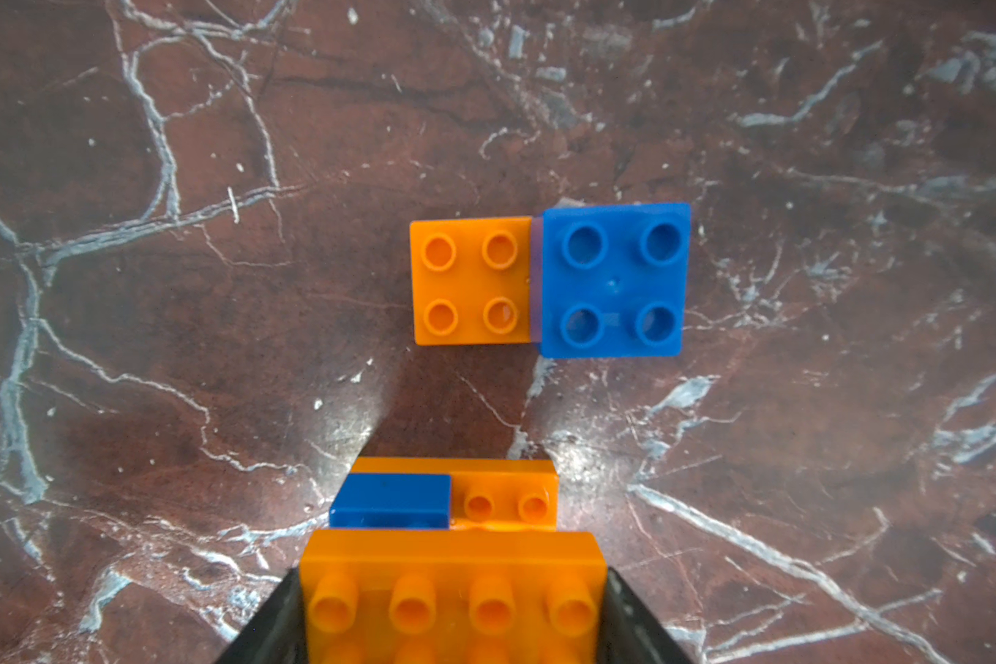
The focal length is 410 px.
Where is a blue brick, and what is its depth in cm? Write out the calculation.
Location: (389, 500)
Endpoints: (334, 500), (451, 502)
Size in the image = √((451 - 334)² + (502 - 500)²) = 117 px
Real size ≈ 3.1 cm
Distance from the camera = focal length × real size / size in the image = 410 × 3.1 / 117 = 10.9 cm
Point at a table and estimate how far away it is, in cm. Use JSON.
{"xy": [126, 310], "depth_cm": 12.9}
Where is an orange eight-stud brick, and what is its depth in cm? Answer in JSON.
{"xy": [450, 626], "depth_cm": 8.6}
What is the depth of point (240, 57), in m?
0.11
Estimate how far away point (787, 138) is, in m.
0.11
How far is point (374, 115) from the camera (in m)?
0.12
